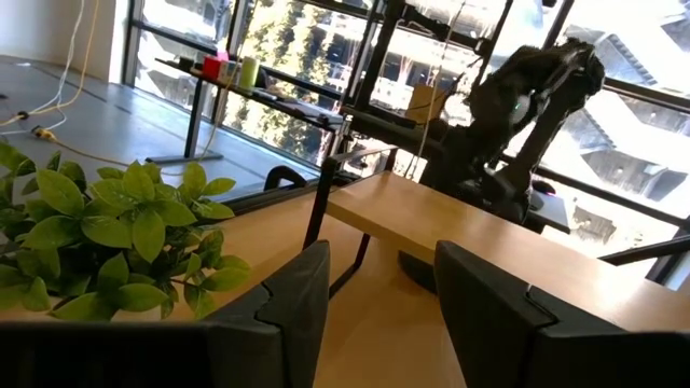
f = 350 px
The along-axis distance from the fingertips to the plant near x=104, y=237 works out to 2.4 in.
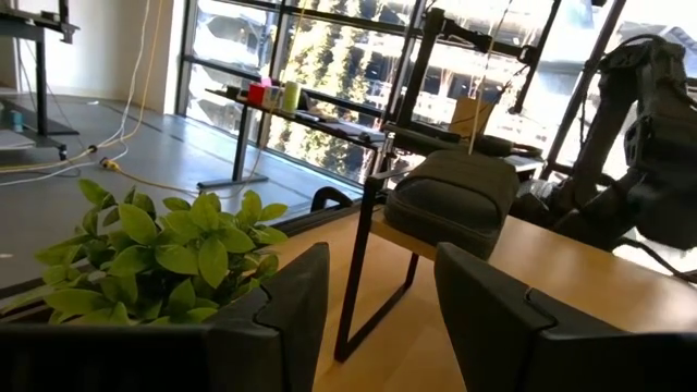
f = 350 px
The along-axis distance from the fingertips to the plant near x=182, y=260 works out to 2.9 in.
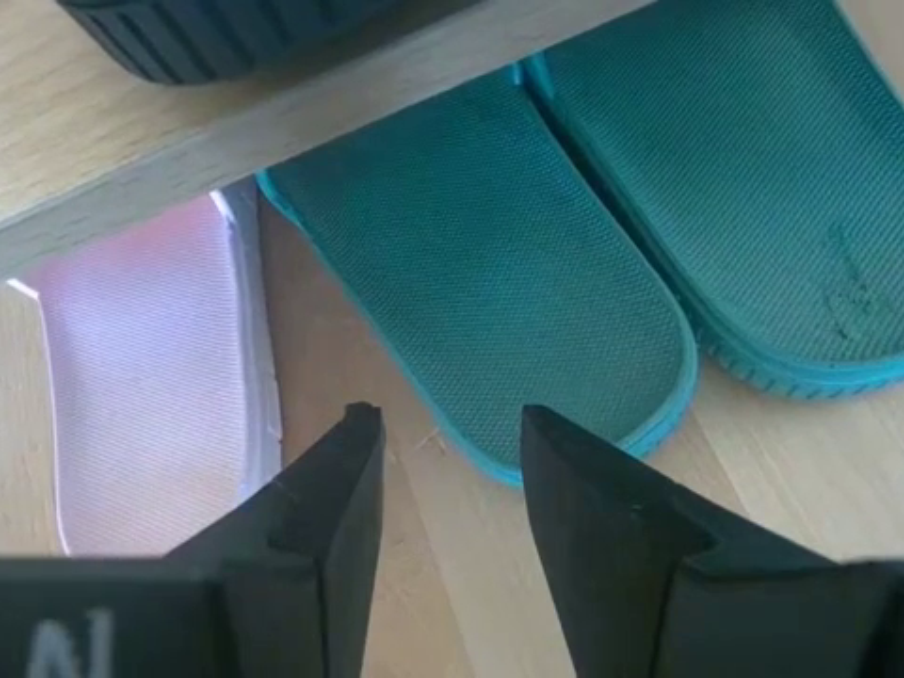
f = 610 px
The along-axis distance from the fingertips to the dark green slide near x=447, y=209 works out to 4.7 in.
